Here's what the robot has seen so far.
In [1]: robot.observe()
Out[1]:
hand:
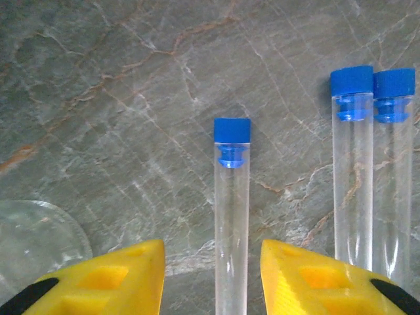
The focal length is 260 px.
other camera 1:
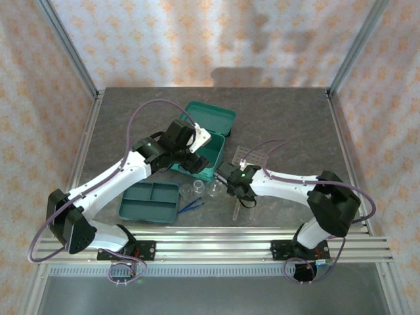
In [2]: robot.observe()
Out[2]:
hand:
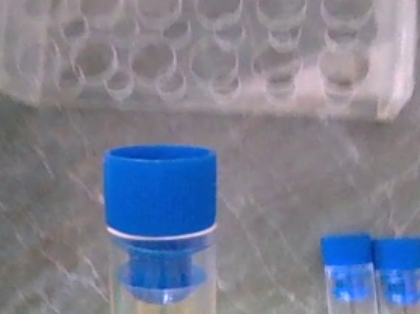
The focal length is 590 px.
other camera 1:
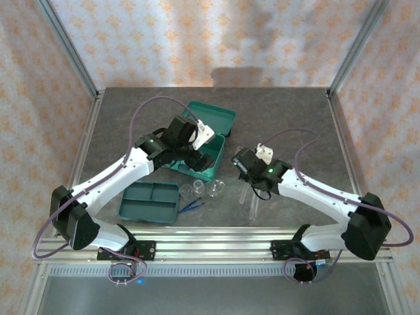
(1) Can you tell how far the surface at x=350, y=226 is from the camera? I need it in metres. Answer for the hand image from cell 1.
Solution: Roughly 0.118m.
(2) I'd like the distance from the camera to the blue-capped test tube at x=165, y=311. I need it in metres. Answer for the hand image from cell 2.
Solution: Roughly 0.079m.
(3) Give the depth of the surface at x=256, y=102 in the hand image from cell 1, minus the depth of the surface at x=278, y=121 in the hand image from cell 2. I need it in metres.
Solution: -0.092m.
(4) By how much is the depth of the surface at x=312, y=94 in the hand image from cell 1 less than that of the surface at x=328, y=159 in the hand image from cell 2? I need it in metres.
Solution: 0.090m.
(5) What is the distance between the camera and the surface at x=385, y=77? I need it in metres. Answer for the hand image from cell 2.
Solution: Roughly 0.167m.
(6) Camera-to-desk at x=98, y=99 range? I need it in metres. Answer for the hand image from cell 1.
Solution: Roughly 0.118m.
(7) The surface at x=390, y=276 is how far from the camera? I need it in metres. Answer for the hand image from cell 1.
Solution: Roughly 0.118m.
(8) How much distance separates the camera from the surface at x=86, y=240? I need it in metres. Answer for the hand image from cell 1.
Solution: Roughly 0.125m.
